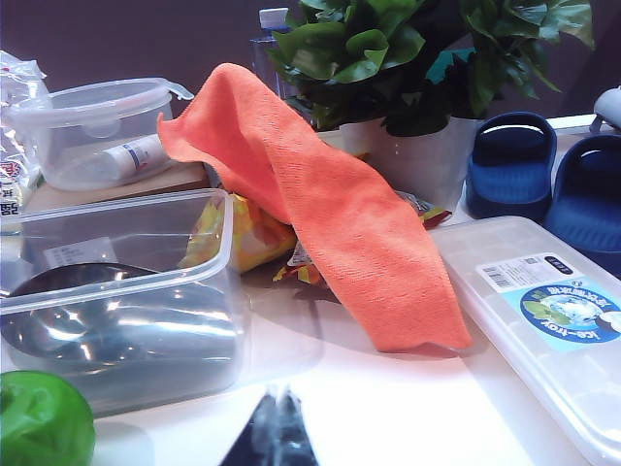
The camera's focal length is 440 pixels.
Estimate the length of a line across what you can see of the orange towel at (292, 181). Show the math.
Actual size ≈ 31.0 cm
Endpoints: (198, 94), (467, 344)
Apparent size = √((467 - 198)² + (344 - 94)²) = 367 px
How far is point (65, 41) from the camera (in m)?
0.601
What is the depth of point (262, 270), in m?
0.447
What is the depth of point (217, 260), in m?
0.276
